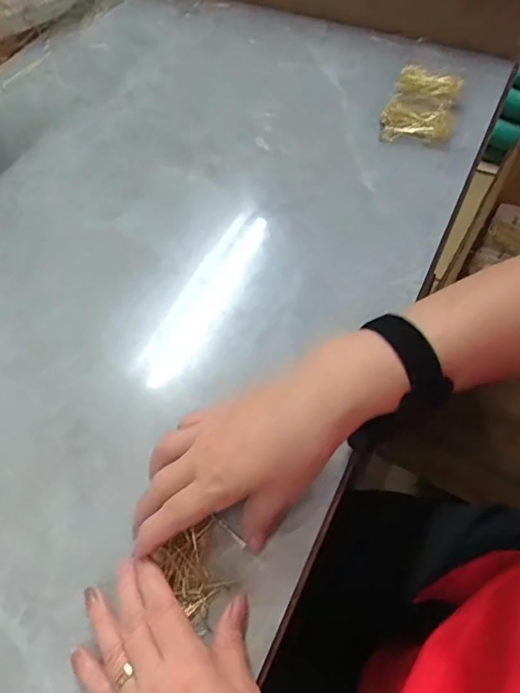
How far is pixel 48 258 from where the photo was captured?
1.590 ft

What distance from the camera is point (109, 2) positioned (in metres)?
0.77

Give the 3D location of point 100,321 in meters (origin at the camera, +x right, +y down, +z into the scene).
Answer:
(-0.140, -0.022, 0.452)

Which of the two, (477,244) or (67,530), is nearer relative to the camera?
(67,530)

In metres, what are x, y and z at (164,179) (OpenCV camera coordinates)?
(-0.102, -0.180, 0.554)

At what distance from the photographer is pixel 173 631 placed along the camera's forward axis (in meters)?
0.29

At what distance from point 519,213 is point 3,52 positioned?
30.56 inches

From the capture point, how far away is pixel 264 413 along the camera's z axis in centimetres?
29.8

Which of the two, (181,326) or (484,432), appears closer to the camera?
(181,326)

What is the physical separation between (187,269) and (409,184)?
9.91 inches

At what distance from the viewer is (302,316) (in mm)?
464

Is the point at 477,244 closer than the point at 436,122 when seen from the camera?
No

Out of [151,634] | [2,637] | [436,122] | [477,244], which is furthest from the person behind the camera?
[477,244]

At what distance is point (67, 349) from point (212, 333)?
0.12 metres

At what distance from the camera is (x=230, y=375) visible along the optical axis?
42.3cm

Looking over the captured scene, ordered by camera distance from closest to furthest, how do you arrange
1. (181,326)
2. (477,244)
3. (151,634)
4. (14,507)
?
1. (151,634)
2. (14,507)
3. (181,326)
4. (477,244)

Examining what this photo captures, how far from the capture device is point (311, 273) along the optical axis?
481 mm

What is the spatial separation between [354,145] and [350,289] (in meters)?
0.20

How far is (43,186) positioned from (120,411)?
282mm

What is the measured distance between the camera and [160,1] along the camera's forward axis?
76.4 centimetres

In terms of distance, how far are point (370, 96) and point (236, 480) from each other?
548 millimetres

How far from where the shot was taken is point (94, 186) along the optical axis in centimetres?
54.1

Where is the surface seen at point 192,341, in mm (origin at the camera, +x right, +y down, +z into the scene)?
(-58, -5, 443)
